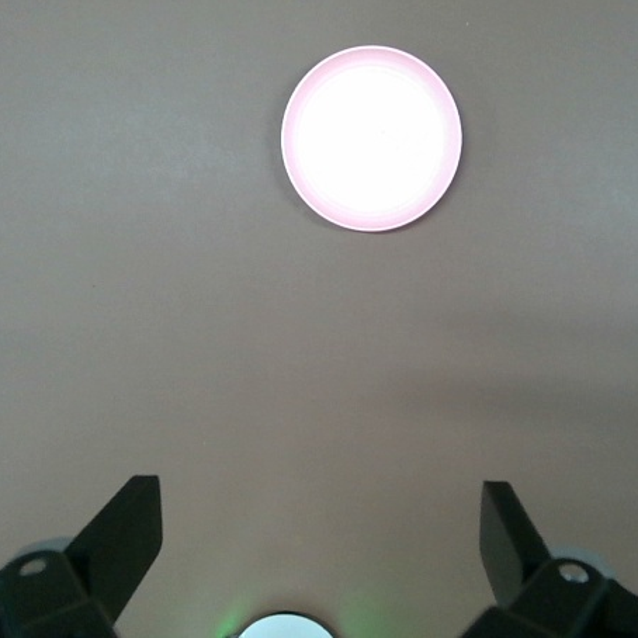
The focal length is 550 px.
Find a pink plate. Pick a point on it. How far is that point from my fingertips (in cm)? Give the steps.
Where the fingertips would meet: at (321, 512), depth: about 16.4 cm
Pink plate: at (371, 124), depth: about 61.1 cm
Ahead = object depth - fingertip depth = 61.1 - 16.4 = 44.7 cm
Right of the fingertips: about 2.8 cm
Down from the fingertips: about -26.7 cm
Total distance = sqrt(ahead^2 + right^2 + down^2) = sqrt(44.7^2 + 2.8^2 + (-26.7)^2) = 52.1 cm
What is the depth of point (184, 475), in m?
0.674
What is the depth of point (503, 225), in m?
0.635
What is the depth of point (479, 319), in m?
0.650
